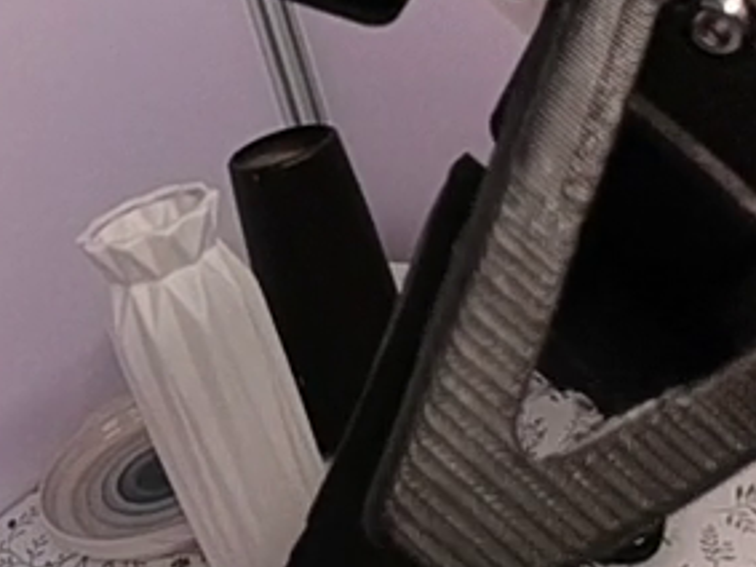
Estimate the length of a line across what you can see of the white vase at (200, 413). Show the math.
Real size: about 7.6 cm
Endpoints: (149, 433), (292, 380)
Apparent size = sqrt((292 - 149)^2 + (433 - 380)^2) = 153 px
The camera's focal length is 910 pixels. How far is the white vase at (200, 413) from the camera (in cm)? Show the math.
Depth = focal length * real size / apparent size = 910 * 7.6 / 153 = 45.2 cm
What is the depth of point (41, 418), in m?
0.694
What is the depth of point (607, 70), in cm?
8.6
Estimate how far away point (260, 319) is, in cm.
44.2
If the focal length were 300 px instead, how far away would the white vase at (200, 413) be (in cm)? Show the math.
Depth = focal length * real size / apparent size = 300 * 7.6 / 153 = 14.9 cm
